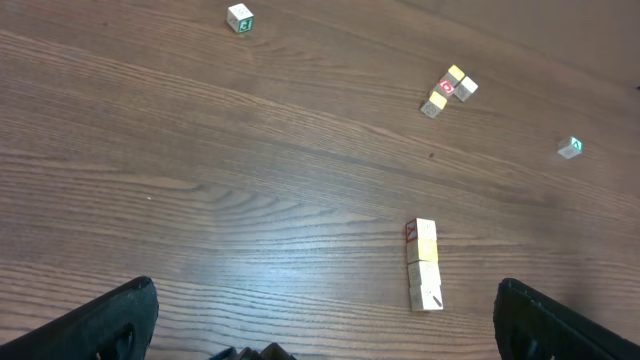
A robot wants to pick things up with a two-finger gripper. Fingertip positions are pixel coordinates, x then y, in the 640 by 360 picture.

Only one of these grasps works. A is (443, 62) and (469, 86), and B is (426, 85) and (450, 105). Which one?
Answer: B

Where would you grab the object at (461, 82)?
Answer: [[429, 84], [449, 103]]

